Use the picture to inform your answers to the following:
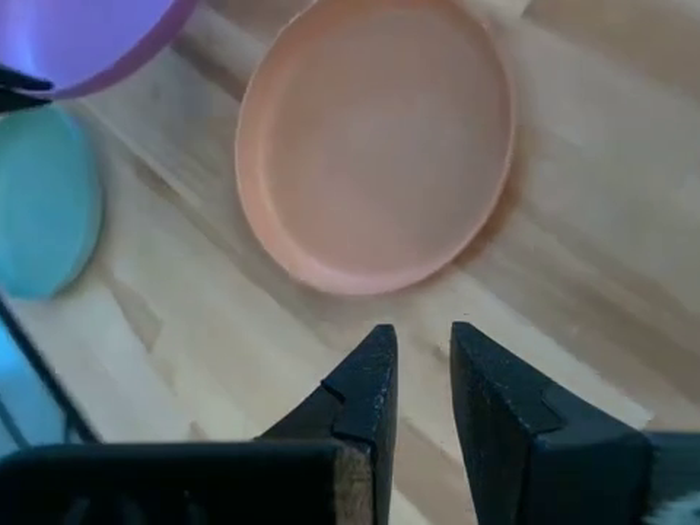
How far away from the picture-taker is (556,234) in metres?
0.244

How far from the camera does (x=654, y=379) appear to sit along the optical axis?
8.70 inches

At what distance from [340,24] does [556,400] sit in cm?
29.5

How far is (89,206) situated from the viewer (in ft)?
1.371

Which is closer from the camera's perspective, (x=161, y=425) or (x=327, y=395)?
(x=327, y=395)

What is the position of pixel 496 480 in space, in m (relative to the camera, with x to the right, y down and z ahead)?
(0.023, 0.034, 0.073)

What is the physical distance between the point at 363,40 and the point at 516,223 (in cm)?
15.4

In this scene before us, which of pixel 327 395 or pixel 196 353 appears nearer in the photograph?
pixel 327 395

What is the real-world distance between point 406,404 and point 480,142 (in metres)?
0.161

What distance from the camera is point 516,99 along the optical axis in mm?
255

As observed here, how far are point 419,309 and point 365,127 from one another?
12.0cm

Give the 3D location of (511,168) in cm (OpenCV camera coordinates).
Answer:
(8.9, -5.2, 25.6)

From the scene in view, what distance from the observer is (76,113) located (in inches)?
17.82

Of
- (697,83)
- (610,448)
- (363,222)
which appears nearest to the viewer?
(610,448)

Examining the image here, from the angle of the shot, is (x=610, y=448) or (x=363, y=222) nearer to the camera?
(x=610, y=448)

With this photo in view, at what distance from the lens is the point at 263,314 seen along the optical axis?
0.341 metres

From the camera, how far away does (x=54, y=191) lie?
18.24 inches

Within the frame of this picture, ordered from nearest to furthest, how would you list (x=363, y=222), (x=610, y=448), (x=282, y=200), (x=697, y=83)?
1. (x=610, y=448)
2. (x=697, y=83)
3. (x=363, y=222)
4. (x=282, y=200)

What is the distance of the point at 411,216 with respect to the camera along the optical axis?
0.285 meters

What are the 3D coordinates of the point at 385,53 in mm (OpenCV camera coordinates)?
(23, -131, 294)

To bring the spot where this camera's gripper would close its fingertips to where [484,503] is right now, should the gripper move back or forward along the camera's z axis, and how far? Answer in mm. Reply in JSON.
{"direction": "back", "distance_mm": 30}

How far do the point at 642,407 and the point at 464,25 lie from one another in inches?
8.70

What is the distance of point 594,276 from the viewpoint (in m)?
0.235

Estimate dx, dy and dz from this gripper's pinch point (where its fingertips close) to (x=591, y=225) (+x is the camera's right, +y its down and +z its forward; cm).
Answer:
(10.7, -3.8, 12.7)

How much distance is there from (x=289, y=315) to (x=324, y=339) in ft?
0.105

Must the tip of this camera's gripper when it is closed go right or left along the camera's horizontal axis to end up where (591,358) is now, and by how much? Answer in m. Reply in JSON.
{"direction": "right", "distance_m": 0.107}

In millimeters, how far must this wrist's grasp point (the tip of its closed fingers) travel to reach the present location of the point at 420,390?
185
